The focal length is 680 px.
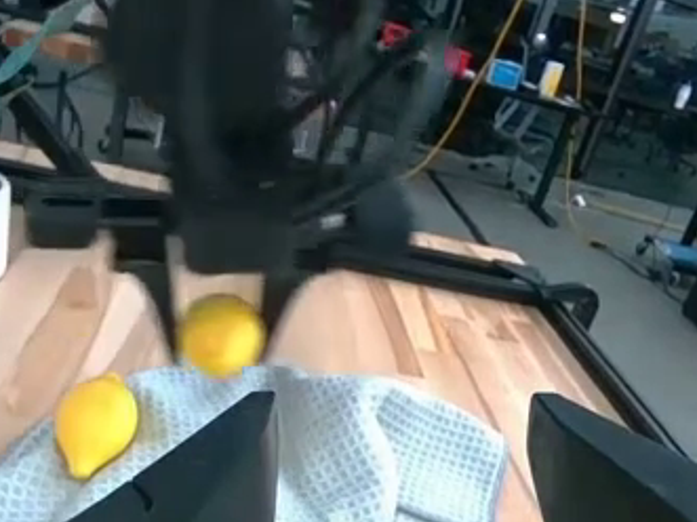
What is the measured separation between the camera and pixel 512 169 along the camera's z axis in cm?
478.2

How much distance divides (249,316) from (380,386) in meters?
0.151

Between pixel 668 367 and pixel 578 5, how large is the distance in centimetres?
219.1

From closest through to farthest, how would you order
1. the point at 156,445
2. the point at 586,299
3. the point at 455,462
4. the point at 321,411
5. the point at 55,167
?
the point at 156,445, the point at 321,411, the point at 455,462, the point at 55,167, the point at 586,299

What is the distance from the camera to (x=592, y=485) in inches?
3.28

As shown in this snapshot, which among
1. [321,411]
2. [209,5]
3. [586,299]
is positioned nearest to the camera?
[209,5]

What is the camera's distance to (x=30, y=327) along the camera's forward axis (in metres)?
0.500

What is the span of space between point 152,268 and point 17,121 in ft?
1.317

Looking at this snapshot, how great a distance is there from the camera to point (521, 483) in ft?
1.578

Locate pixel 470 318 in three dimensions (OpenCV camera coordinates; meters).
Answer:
(0.129, 0.062, 0.724)

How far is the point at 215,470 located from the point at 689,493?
0.167ft

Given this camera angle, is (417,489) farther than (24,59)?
No

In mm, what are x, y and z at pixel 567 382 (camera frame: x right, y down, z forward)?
(209, 116, 647)

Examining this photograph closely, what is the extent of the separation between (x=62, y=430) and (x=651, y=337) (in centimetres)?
337.4

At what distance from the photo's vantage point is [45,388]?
441 millimetres

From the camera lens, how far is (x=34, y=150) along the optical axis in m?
0.787

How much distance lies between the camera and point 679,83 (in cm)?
429.1

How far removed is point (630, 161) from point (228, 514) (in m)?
4.855

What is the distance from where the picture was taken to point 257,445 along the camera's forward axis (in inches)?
3.36

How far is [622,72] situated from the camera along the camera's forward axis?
4.228 metres

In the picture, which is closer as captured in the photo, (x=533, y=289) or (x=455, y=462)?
(x=455, y=462)

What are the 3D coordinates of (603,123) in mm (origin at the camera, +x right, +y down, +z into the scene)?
(1623, -872, 4412)
